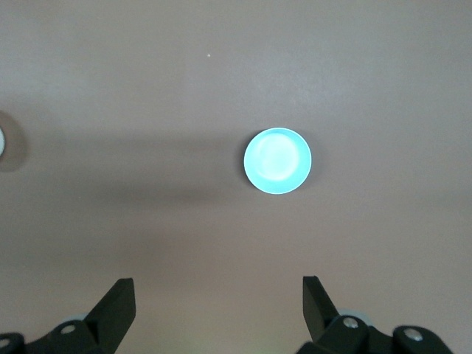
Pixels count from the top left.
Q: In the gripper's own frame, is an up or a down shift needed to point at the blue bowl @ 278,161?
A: Up.
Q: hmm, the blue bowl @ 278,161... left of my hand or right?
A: Right.
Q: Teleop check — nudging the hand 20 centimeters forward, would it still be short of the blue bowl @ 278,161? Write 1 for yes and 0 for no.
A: 1
